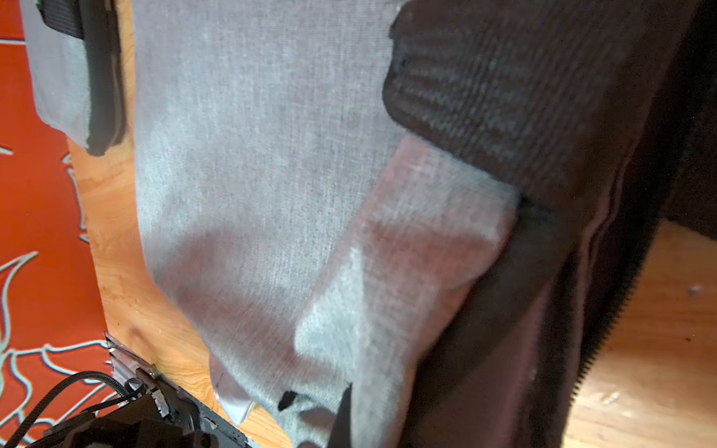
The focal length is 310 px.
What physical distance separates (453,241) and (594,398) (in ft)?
0.290

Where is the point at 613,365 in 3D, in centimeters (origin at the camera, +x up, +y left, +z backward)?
(-4.5, -8.7, -9.9)

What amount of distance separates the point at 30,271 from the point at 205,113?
644 millimetres

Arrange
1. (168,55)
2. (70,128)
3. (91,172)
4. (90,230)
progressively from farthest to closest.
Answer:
(90,230)
(91,172)
(70,128)
(168,55)

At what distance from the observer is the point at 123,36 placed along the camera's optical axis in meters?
0.326

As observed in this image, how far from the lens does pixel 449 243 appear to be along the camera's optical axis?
2.81 inches

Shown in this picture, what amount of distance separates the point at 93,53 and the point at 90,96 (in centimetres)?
4.0

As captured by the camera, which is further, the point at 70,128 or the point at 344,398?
the point at 70,128

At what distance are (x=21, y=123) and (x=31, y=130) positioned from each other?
0.045ft

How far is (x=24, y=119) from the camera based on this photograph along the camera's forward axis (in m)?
0.552

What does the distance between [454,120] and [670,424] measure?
116 mm

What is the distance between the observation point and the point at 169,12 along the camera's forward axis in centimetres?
16.8

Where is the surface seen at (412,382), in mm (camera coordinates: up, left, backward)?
(-37, -14, -76)

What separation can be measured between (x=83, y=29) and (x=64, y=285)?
0.479 meters

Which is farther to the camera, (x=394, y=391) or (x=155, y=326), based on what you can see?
(x=155, y=326)

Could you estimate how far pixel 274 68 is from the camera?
0.123 metres

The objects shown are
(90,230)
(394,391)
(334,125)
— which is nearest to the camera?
(394,391)

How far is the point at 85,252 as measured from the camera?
60.7cm

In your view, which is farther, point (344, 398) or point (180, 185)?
point (180, 185)

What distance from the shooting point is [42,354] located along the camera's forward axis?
57.3 centimetres

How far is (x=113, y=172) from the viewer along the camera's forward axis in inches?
16.57

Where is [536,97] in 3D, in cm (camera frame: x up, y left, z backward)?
(2.0, -3.0, -5.2)

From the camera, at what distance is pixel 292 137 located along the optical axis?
0.122 m
